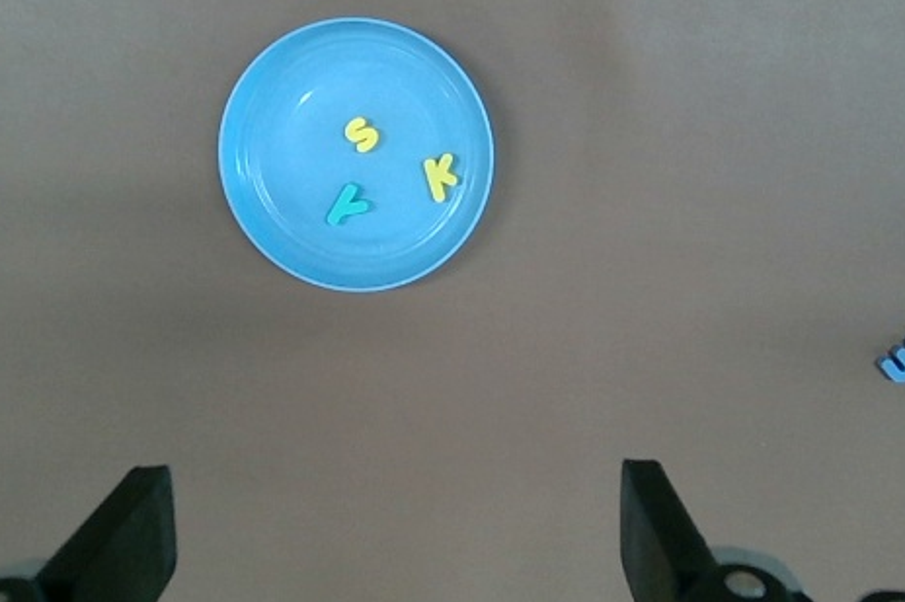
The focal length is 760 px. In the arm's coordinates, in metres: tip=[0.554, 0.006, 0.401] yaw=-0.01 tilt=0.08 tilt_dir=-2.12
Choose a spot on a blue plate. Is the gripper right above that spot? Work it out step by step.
Blue plate: at (346, 119)
Going straight down, the gripper lands at: (458, 188)
Gap right in the picture ≈ -0.083 m
Gap up in the picture ≈ 0.052 m
Picture right, in the arm's axes = (cos(yaw), sin(yaw)) = (cos(-0.01), sin(-0.01)) = (1.000, -0.010)
Picture up, in the arm's axes = (-sin(yaw), cos(yaw)) = (0.010, 1.000)
Move = gap right × picture right + gap up × picture up = -0.083 × (1.000, -0.010) + 0.052 × (0.010, 1.000) = (-0.082, 0.053) m
Goal = tip + move = (0.554, 0.006) + (-0.082, 0.053) = (0.472, 0.059) m
Length of the move = √((-0.082)² + 0.053²) = 0.098 m
Lined up (within 0.02 m)? 0.098 ≥ 0.02, so no
